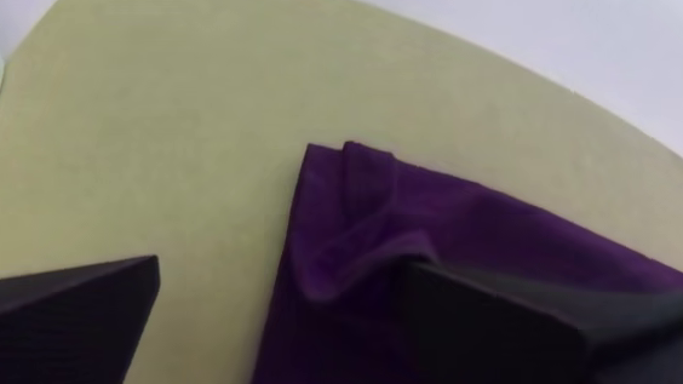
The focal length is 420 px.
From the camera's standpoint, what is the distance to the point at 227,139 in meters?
0.205

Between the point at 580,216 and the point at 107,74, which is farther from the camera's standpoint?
the point at 580,216

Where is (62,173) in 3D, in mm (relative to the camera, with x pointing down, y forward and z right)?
(-7, 170, -134)

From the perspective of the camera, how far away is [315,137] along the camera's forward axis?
22.1cm

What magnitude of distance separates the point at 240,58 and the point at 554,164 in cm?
22.4

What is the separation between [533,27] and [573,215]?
250mm

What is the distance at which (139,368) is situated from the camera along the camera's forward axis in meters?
0.146

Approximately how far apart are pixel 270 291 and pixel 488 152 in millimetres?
162

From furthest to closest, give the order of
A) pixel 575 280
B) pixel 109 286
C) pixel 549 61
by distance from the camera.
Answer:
pixel 549 61
pixel 575 280
pixel 109 286

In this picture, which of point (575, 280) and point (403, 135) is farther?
point (403, 135)

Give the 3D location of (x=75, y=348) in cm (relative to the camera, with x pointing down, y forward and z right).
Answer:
(3.0, 6.2, -4.7)

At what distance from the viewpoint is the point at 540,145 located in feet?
0.904

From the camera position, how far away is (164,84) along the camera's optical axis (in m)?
0.209

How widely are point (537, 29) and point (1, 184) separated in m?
0.494

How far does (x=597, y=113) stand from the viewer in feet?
1.068

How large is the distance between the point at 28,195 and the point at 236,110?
118mm

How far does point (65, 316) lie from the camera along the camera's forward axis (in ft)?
0.192

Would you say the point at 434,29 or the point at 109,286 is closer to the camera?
the point at 109,286

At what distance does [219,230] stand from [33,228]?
90mm

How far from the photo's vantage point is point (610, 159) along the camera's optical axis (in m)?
0.301

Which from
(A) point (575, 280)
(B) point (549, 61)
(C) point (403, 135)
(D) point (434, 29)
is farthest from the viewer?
(B) point (549, 61)

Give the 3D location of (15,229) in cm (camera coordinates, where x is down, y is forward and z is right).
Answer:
(2.1, 15.0, -15.0)

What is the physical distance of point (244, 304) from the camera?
173mm
